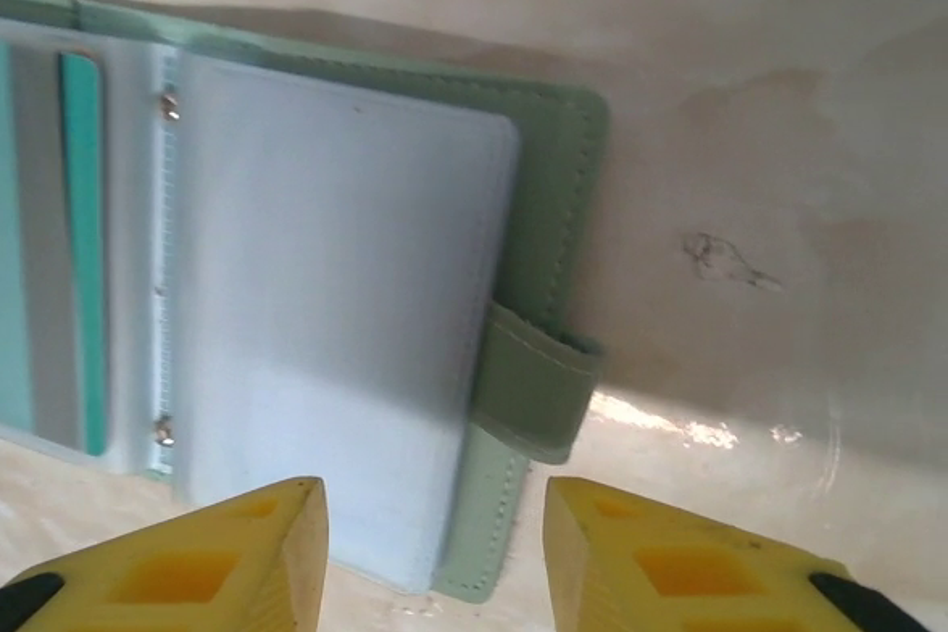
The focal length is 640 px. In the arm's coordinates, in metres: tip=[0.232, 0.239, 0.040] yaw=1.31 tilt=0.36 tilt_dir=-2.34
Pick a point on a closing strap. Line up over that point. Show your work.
Closing strap: pixel (537, 378)
Spot straight below the gripper: (472, 434)
Gap right in the image ≈ 0.011 m
Gap up in the image ≈ 0.014 m
Image right, in the arm's axes = (cos(yaw), sin(yaw)) = (cos(1.31), sin(1.31)) = (0.258, 0.966)
Image up, in the arm's axes = (-sin(yaw), cos(yaw)) = (-0.966, 0.258)
Move = gap right × image right + gap up × image up = 0.011 × (0.258, 0.966) + 0.014 × (-0.966, 0.258) = (-0.011, 0.014) m
Goal = tip + move = (0.232, 0.239) + (-0.011, 0.014) = (0.221, 0.253) m
Distance to move = √((-0.011)² + 0.014²) = 0.018 m
Already lined up (within 0.02 m)? 0.018 < 0.02, so yes
